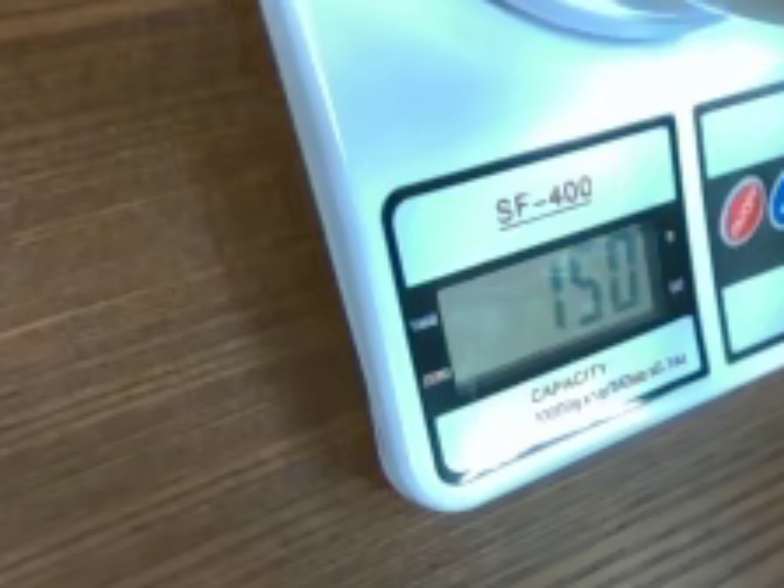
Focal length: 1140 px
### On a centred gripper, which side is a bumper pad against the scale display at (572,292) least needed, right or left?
left

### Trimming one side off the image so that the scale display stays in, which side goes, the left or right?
left

